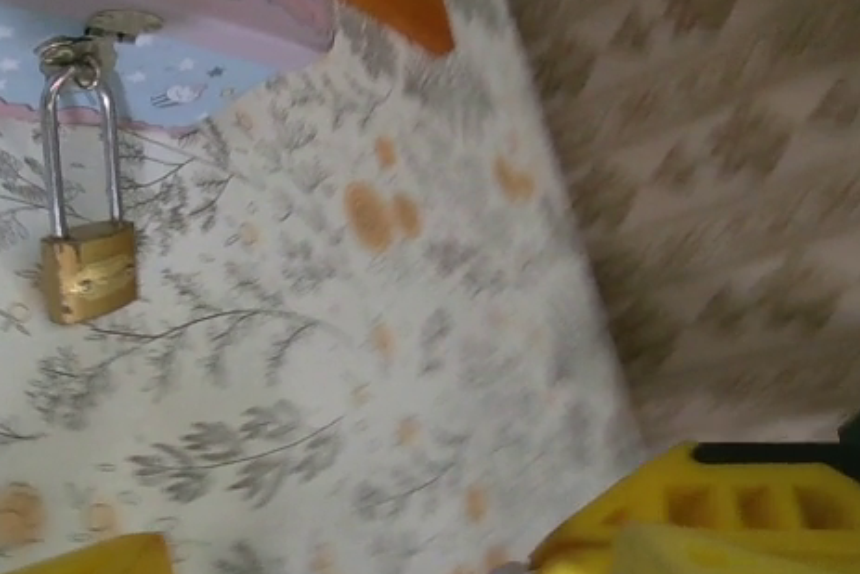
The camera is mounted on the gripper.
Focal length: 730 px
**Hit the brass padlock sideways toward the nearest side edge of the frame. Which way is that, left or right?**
left

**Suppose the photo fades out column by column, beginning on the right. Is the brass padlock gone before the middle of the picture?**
no

